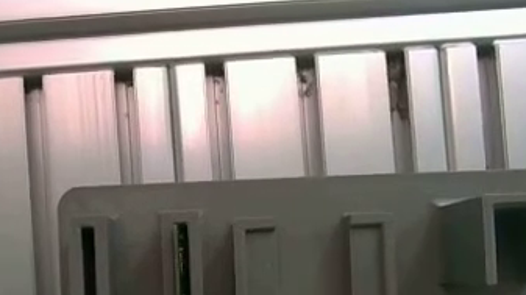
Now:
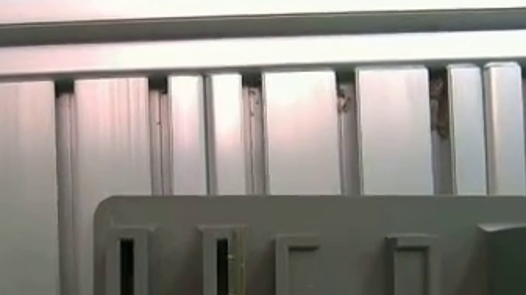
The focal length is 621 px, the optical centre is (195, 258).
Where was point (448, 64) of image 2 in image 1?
[405, 47]
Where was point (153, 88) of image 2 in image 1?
[120, 80]
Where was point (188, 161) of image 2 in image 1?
[155, 150]
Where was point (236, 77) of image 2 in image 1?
[199, 67]
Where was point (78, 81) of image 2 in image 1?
[46, 77]
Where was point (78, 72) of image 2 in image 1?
[47, 68]
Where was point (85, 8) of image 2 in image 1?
[50, 6]
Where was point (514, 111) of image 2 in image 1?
[470, 90]
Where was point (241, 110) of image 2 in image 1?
[205, 99]
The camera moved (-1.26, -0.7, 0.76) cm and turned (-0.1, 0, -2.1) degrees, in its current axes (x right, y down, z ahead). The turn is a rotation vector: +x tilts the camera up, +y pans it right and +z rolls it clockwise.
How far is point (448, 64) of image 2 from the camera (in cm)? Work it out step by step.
Match in image 1: (405, 47)
Lens distortion: small
With the camera's turn undone = (405, 47) rotated by (0.1, 0, 2.1) degrees = (413, 54)
Parallax in x = 413 - 448 = -35 px
Pixels from centre = 413 - 195 = 218 px
Depth = (focal length * move right - pixels from centre * move ahead) / parallax = (621 * (-1.26) - 218 * 0.76) / (-35) = (-782.46 - 165.68) / (-35) = -948.14 / (-35) = 27.1 cm
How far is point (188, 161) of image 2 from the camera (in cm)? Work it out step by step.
Match in image 1: (155, 150)
Lens distortion: small
With the camera's turn undone = (155, 150) rotated by (0.1, 0, 2.1) degrees = (159, 147)
Parallax in x = 159 - 188 = -29 px
Pixels from centre = 159 - 195 = -36 px
Depth = (focal length * move right - pixels from centre * move ahead) / parallax = (621 * (-1.26) - (-36) * 0.76) / (-29) = (-782.46 - (-27.36)) / (-29) = -755.1 / (-29) = 26.0 cm
